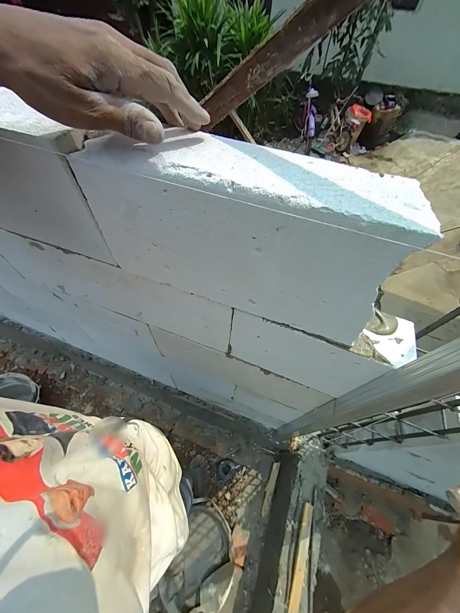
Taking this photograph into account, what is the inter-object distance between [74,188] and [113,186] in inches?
2.89

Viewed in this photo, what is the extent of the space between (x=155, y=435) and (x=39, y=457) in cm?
27.8

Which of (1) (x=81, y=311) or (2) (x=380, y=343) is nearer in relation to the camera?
(2) (x=380, y=343)

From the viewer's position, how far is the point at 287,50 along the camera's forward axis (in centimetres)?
21.2

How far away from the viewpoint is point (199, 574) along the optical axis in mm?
900

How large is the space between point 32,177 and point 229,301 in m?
0.314

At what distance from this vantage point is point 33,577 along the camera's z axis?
15.5cm

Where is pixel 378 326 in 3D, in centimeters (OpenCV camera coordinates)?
(24.2, 3.2, 37.8)

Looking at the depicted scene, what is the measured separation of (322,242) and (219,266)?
137 mm

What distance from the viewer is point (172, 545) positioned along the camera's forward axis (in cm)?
34.8

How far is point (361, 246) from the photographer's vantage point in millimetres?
220

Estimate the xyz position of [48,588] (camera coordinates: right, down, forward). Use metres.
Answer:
(-0.122, 0.191, 0.157)

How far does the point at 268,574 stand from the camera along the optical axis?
970 mm

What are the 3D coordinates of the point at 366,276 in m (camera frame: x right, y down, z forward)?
(0.144, -0.031, 0.245)

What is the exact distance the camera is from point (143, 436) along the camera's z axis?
1.565 ft

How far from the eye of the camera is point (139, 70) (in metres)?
0.195

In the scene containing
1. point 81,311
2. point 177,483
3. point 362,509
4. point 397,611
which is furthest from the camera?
point 362,509

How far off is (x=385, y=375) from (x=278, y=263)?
0.255 metres

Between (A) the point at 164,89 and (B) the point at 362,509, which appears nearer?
(A) the point at 164,89

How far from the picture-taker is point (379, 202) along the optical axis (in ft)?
0.709

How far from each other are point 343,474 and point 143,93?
1.573 metres

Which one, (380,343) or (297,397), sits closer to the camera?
(380,343)

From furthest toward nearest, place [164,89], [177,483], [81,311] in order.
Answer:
[81,311], [177,483], [164,89]
